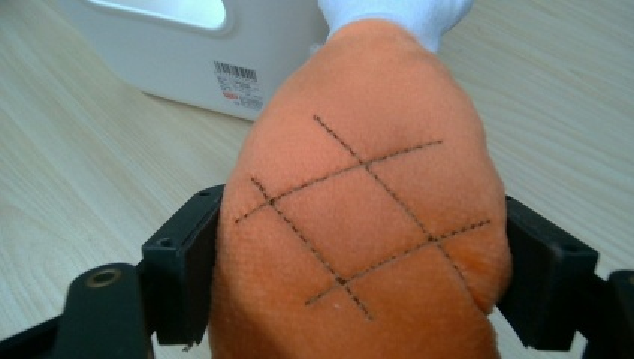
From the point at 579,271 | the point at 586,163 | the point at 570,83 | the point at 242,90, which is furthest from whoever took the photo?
the point at 570,83

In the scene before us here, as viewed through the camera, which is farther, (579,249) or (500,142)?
(500,142)

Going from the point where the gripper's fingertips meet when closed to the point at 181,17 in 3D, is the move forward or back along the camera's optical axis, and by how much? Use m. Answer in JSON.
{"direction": "forward", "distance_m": 0.047}

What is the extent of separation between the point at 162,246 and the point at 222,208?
17mm

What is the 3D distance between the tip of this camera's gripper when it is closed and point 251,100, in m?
0.12

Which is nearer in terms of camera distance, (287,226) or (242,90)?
(287,226)

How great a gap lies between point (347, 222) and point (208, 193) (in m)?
0.04

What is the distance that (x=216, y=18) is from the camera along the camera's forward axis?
15.6 cm

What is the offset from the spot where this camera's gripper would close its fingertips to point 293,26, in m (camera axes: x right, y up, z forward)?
(-0.019, 0.077, 0.036)

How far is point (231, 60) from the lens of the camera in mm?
174

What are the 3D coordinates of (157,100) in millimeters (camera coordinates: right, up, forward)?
(-121, 60, 247)

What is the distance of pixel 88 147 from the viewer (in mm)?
230

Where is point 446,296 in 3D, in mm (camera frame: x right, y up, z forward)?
(25, -23, 63)

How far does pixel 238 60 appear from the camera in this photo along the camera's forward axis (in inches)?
6.78

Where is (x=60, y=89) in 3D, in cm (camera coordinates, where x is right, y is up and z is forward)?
(-20.1, 7.1, 25.3)

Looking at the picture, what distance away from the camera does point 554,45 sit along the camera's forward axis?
27.3 cm

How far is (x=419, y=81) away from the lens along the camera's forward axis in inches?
2.91

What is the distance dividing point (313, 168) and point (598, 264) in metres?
0.22

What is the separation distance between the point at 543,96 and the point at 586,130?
39 mm

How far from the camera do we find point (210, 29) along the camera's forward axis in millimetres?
158

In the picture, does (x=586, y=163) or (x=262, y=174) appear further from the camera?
(x=586, y=163)

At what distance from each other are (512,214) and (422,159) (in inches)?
1.18

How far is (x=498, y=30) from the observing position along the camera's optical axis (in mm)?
280

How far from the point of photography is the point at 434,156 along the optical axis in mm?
68

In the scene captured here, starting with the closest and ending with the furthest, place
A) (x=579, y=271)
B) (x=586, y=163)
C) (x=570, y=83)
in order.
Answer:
1. (x=579, y=271)
2. (x=586, y=163)
3. (x=570, y=83)

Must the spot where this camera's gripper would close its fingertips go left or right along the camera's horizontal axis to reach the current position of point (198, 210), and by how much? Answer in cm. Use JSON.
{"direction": "left", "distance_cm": 3.8}

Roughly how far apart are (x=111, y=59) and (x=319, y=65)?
190 mm
